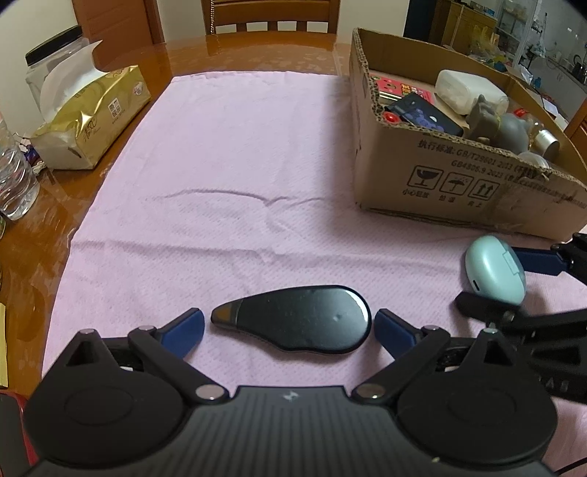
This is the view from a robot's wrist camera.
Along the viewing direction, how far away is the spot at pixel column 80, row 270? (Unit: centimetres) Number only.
16.3

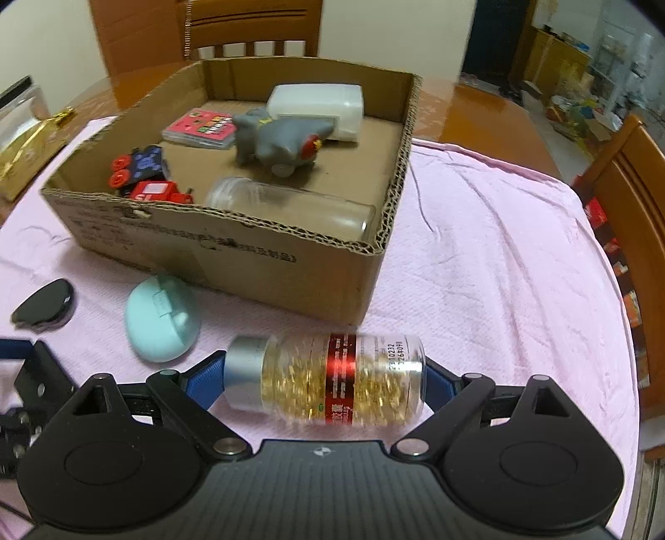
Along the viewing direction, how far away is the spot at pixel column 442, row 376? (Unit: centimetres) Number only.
10.5

